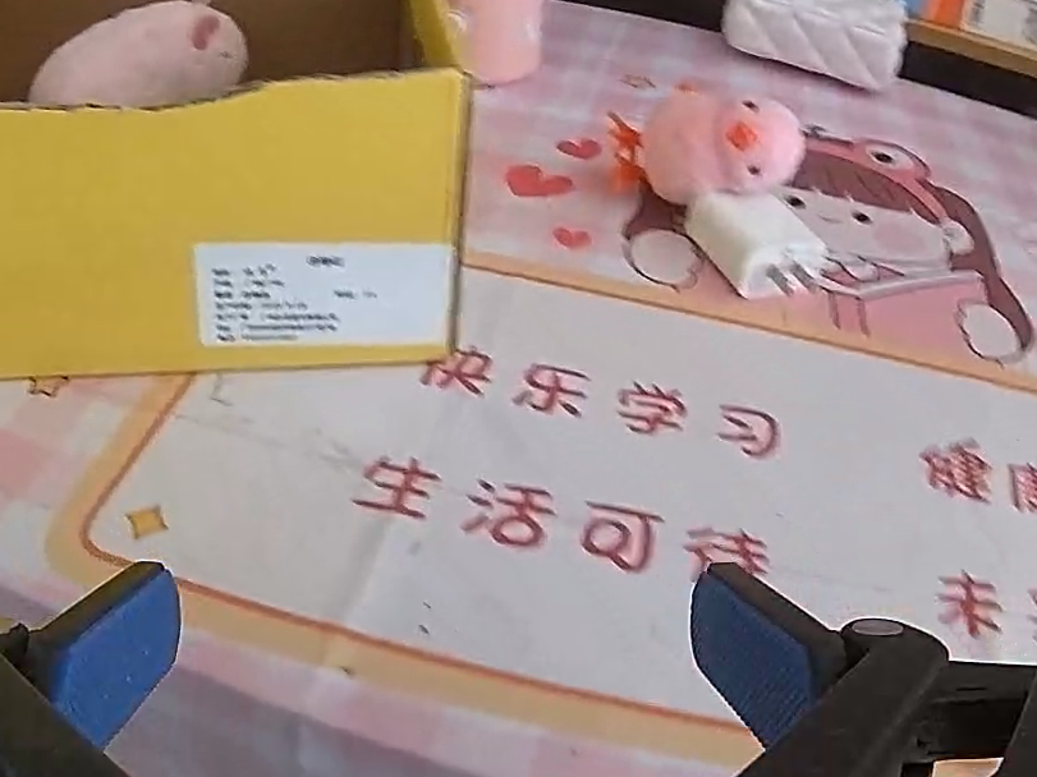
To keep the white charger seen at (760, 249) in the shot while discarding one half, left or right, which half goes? Left
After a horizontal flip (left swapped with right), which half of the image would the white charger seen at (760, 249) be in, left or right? Left
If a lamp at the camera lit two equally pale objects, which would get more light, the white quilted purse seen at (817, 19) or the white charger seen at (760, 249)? The white charger
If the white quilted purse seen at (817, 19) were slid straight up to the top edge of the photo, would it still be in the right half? Yes
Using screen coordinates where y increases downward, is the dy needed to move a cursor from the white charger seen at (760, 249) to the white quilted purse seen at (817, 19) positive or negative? Negative
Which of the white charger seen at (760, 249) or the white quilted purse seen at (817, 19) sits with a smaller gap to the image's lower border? The white charger
